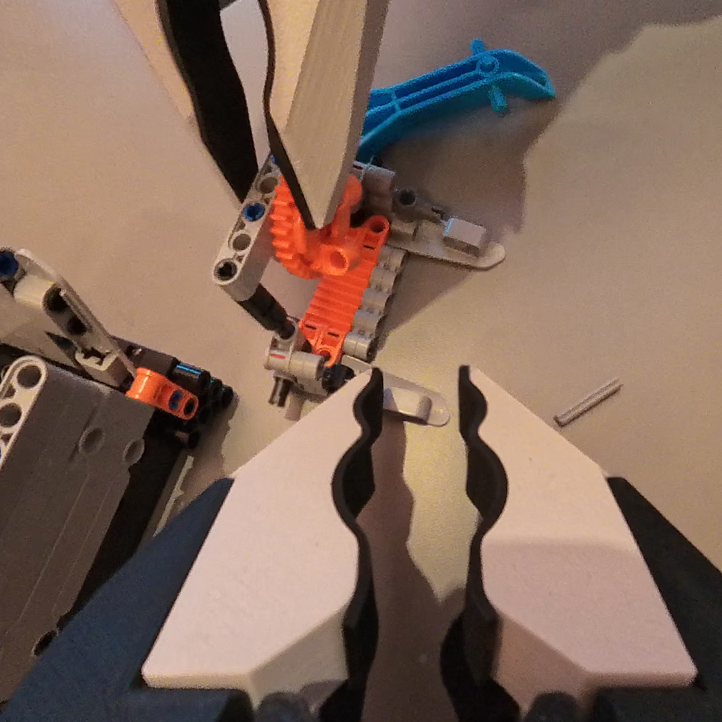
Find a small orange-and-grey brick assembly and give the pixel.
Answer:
(334, 272)

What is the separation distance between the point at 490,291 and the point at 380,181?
0.05 meters

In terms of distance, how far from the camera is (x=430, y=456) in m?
0.16

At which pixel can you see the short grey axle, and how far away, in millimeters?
[587, 401], 153 millimeters

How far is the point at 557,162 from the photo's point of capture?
186 millimetres

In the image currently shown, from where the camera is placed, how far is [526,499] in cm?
8.4

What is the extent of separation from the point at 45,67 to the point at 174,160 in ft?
0.23

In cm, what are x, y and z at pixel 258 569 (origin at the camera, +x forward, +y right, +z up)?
(7.5, -1.4, -3.1)

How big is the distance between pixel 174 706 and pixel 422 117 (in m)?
0.18

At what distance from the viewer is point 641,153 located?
0.596 feet

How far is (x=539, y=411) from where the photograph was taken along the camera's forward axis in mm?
158

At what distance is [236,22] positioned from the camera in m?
0.23

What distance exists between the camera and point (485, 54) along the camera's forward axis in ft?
0.60

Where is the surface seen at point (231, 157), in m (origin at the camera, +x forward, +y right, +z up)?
(0.128, -0.027, 0.044)

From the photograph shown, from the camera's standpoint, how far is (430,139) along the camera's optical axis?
197mm
